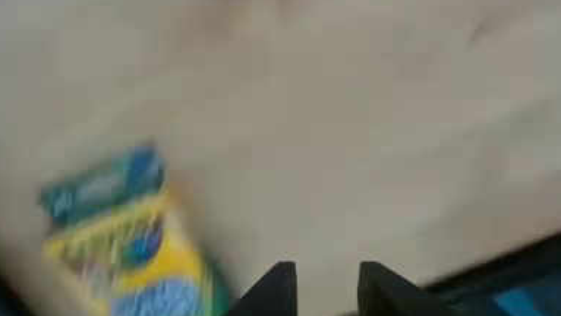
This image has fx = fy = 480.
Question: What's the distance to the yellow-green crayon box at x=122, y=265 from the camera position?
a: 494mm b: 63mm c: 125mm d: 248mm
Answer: d

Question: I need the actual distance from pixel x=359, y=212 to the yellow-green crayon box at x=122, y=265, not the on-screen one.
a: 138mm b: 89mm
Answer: a

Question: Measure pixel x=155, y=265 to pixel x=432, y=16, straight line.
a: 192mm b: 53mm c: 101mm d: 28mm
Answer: a

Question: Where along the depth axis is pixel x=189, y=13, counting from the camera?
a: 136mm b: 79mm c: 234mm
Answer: c

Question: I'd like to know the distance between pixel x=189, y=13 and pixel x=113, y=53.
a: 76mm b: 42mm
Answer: b

